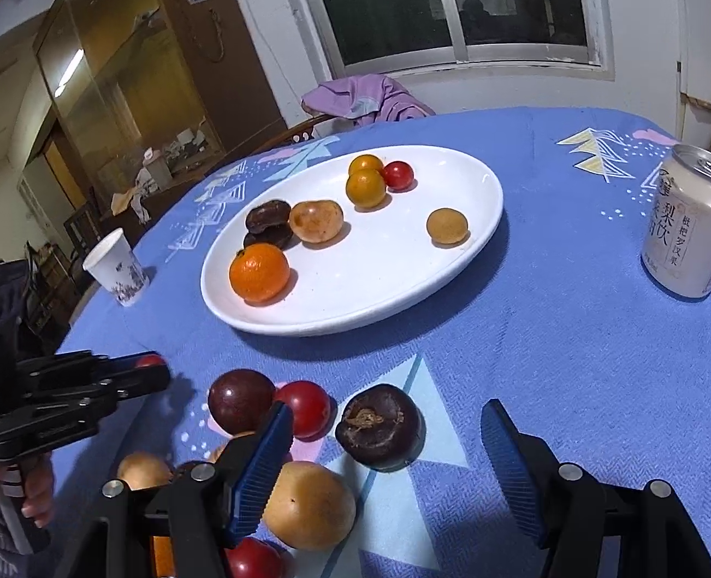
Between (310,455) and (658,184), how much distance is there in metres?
0.27

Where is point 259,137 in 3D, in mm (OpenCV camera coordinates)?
(-406, -631, 1261)

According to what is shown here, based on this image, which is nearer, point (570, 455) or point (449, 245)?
point (570, 455)

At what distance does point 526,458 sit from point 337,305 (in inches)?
6.69

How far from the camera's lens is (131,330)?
328mm

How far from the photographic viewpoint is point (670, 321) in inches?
5.46

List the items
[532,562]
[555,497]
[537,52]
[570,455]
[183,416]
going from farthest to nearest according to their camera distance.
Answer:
[537,52], [183,416], [570,455], [532,562], [555,497]

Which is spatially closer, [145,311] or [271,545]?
[271,545]

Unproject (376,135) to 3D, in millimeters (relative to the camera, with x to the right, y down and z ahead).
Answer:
(27, -234, 473)

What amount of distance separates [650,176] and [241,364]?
1.391ft

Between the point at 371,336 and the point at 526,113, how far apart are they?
0.43m

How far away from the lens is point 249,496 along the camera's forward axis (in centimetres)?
7.2

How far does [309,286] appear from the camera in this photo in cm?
25.5

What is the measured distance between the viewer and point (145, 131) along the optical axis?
4.658 ft

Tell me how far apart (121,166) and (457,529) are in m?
2.18

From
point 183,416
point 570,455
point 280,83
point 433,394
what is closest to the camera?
point 570,455

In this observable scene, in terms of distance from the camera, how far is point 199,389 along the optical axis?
22.5 cm

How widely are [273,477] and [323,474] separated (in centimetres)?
4.8

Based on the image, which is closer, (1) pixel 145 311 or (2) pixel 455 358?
(2) pixel 455 358

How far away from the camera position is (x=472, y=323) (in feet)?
0.63

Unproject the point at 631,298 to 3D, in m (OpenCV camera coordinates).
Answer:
(0.175, 0.002, 0.162)

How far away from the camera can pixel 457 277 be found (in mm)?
222

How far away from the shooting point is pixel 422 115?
830mm
